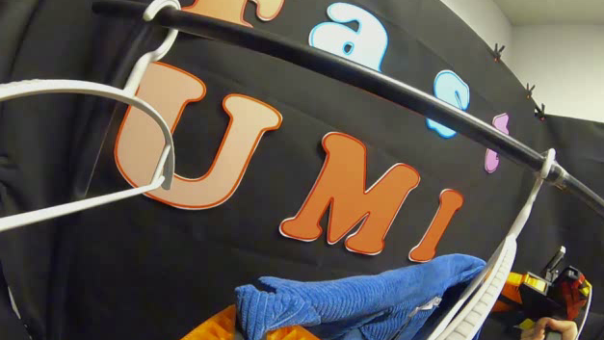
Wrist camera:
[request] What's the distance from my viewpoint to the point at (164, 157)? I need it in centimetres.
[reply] Its depth is about 32.8 cm.
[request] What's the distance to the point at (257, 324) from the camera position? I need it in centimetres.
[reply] Roughly 11.1 cm.
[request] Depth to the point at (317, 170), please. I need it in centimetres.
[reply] It's about 69.5 cm away.
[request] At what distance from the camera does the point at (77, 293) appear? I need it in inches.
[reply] Roughly 22.4 in from the viewpoint.
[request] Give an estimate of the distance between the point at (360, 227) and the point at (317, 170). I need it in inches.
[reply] That's roughly 8.7 in.
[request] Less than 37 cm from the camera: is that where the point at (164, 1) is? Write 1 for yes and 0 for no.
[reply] 1
